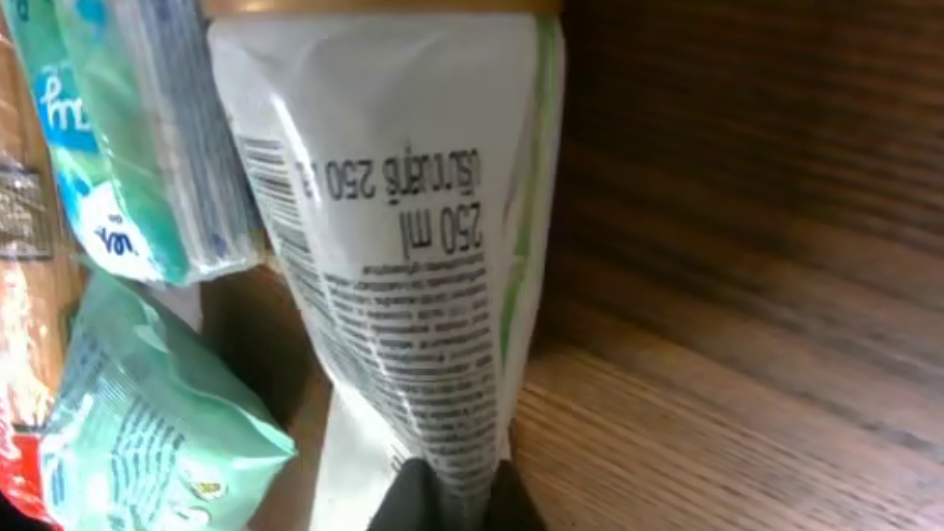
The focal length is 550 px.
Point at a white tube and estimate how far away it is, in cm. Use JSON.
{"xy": [393, 109], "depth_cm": 6.5}
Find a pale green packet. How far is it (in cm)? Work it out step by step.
Location: (164, 452)
Edges: (59, 395), (257, 507)
Apparent size = √((257 - 59)² + (507 - 395)²) = 227 px
Actual size ≈ 6.5 cm
Distance = focal length × actual size / apparent size = 550 × 6.5 / 227 = 15.7 cm
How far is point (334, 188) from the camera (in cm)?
6.8
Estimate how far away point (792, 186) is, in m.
0.081
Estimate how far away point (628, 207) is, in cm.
9.4
